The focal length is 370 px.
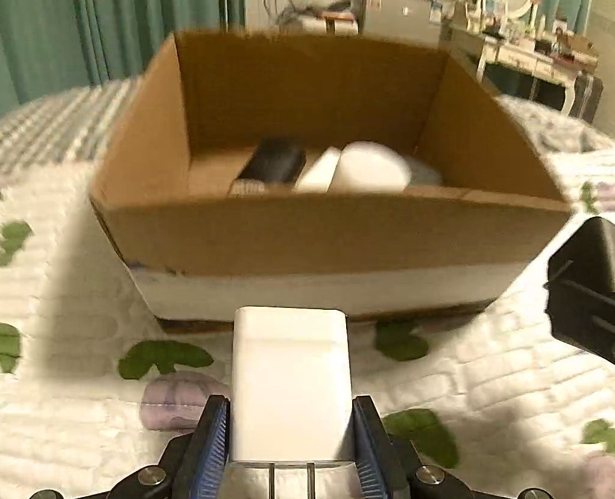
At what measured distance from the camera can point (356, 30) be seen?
1483 millimetres

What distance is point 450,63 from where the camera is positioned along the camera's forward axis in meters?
0.261

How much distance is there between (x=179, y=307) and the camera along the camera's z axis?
0.169 meters

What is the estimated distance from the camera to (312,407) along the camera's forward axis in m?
0.103

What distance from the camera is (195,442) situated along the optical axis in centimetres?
8.3

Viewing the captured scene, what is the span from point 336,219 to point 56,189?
246mm

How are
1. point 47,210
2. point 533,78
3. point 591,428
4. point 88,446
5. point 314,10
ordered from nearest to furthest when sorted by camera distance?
point 88,446, point 591,428, point 47,210, point 314,10, point 533,78

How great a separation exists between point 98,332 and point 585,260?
0.796 feet

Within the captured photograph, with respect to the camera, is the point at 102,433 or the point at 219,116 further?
the point at 219,116

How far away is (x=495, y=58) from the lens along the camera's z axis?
5.078ft

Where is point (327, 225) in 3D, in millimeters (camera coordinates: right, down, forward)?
(7, -9, 134)

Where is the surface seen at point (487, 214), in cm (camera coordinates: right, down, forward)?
(7.3, -1.6, 13.9)

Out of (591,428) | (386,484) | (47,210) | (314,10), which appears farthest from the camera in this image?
(314,10)

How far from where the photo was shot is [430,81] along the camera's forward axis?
27.7cm

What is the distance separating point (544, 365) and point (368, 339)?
0.399ft

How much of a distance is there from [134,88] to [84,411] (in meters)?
0.407

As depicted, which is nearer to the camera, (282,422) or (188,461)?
(188,461)

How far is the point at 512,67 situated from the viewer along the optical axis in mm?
1582

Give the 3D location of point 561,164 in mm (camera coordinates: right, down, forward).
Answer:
(285, -108, 342)

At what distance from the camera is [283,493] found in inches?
5.66

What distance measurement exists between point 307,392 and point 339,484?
3.09 inches

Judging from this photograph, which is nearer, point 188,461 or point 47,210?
point 188,461

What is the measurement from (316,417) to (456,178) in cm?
24.1
